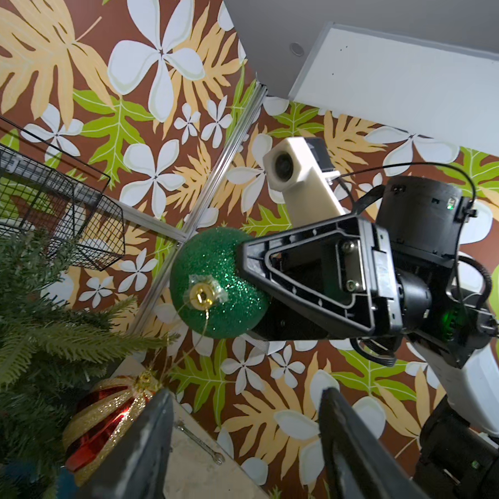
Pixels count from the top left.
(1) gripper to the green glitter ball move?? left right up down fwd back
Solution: Left: 0.7 inches, then up: 0.7 inches, then forward: 1.9 inches
